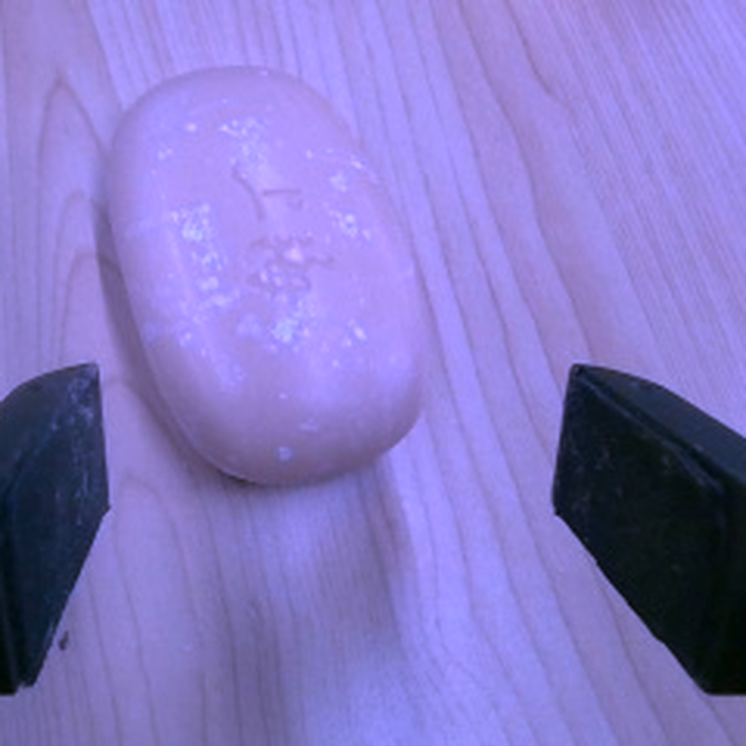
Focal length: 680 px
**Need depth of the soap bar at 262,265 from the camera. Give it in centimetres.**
12.5 cm

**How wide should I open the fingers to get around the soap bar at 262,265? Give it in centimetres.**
5.4 cm

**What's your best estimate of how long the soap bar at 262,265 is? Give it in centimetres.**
8.7 cm

